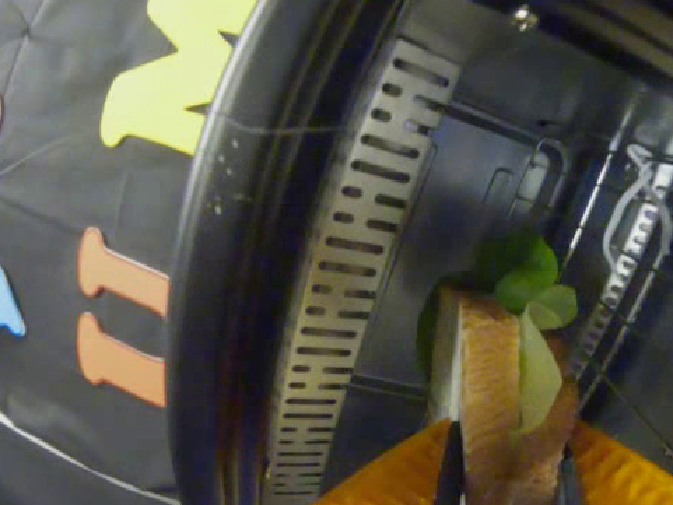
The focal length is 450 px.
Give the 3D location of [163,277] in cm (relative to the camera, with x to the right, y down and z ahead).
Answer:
(-26.2, 4.1, 62.5)

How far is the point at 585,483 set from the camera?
3.28 inches

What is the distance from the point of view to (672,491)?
6.8 cm

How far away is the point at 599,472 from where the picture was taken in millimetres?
86

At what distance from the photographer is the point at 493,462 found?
0.100m

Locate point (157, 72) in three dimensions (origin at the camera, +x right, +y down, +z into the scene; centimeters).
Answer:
(-29.0, -28.3, 57.1)

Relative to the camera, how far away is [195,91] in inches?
22.26

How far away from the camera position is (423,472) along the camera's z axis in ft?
0.343

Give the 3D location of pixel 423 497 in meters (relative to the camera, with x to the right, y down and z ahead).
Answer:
(0.015, 0.068, 0.093)

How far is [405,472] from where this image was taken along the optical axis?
0.105 metres

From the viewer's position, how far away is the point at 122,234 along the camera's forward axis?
2.060 ft

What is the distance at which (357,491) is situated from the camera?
9.7cm
